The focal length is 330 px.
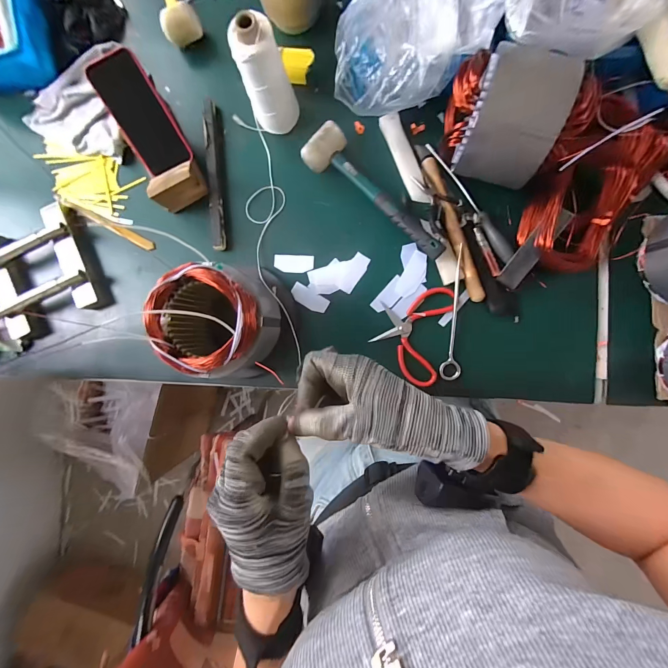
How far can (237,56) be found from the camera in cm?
44.4

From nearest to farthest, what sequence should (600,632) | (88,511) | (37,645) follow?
1. (600,632)
2. (37,645)
3. (88,511)

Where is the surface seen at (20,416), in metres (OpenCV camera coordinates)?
(-1.064, 0.281, 1.107)

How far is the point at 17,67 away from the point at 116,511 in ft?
4.573

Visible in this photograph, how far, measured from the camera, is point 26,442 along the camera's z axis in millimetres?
1147

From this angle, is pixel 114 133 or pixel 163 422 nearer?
pixel 114 133

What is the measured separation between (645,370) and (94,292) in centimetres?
93.5

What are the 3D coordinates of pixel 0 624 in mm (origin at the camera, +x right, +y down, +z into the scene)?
(-1089, 948, 1062)

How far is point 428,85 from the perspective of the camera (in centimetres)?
47.4

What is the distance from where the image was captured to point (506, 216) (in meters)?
0.536

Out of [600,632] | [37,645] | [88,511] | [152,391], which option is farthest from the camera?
[88,511]

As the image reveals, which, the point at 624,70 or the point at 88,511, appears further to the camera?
the point at 88,511

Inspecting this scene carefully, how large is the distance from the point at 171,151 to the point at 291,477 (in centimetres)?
58.2

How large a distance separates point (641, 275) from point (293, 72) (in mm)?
641

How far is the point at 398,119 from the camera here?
53.5 centimetres

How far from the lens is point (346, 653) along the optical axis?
18.2 cm

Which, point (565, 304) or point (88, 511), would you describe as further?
point (88, 511)

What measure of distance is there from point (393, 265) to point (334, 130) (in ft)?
0.776

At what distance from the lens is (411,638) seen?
17.3cm

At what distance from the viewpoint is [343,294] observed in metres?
0.568

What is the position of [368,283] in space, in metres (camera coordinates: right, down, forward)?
(0.059, -0.087, 0.566)

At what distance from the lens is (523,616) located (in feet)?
0.507

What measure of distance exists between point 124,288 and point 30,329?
18.6cm
